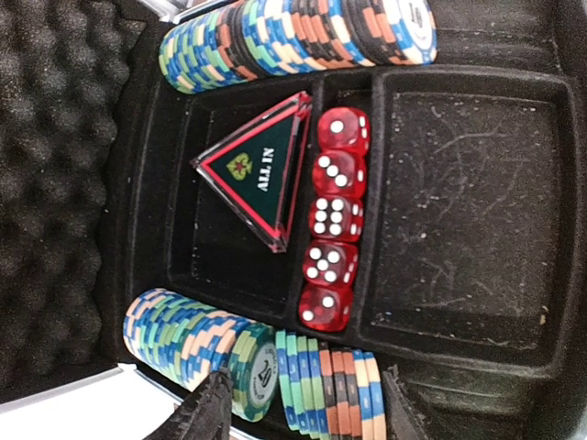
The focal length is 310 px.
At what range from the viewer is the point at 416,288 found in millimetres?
107

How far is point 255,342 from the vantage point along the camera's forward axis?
0.105m

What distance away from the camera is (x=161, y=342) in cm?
11.3

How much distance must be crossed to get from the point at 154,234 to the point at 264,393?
0.090 m

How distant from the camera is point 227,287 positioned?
0.144 meters

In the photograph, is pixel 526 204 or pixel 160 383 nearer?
pixel 526 204

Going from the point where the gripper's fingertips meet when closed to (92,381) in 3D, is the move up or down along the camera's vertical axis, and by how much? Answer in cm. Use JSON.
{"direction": "down", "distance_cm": 2.6}

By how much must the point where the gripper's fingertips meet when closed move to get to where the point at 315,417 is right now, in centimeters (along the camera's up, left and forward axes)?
(-1.0, -0.4, -0.5)

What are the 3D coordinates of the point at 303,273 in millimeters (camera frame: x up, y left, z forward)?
(-17, 0, 114)

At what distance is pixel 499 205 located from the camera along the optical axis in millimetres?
94

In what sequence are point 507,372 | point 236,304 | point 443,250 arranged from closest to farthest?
point 507,372, point 443,250, point 236,304

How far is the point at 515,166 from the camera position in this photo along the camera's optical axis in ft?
0.299

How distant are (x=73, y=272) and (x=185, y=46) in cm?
12.3

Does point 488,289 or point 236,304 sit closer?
point 488,289

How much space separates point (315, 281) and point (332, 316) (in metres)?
0.014

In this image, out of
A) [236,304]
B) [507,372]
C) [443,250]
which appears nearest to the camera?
[507,372]

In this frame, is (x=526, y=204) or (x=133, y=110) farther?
(x=133, y=110)

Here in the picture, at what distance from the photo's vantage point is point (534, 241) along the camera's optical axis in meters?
0.088

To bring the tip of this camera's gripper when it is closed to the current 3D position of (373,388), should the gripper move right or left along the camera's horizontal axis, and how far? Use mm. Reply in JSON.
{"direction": "right", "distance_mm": 22}

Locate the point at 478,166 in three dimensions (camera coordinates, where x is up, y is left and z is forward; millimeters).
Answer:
(23, -64, 98)

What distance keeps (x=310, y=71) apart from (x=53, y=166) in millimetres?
124

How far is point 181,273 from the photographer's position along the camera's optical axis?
0.150m

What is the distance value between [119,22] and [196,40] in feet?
0.205

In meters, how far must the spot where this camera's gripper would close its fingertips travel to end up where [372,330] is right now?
0.032

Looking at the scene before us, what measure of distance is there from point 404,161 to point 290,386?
9.0 centimetres

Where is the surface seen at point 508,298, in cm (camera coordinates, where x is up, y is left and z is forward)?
(-2.5, -7.3, 9.1)

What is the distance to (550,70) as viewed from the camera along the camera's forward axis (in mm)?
82
